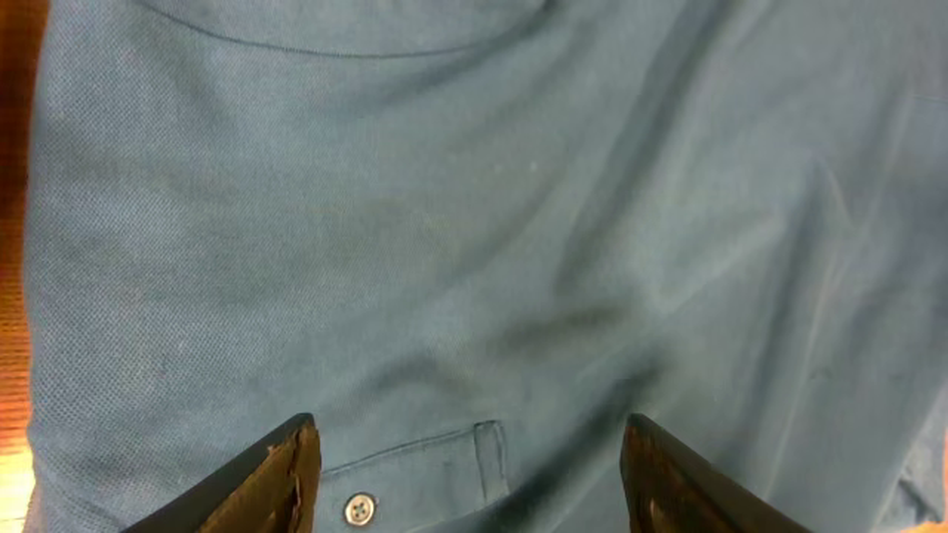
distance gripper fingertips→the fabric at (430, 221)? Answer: Something like 13.3 centimetres.
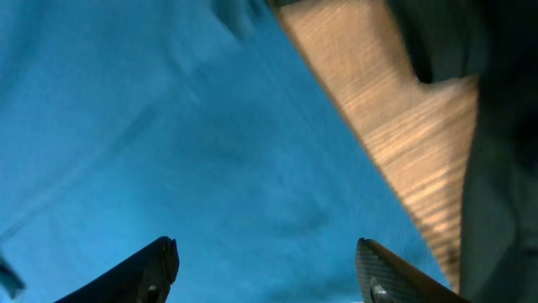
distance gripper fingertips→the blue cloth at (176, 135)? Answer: Something like 13.6 centimetres.
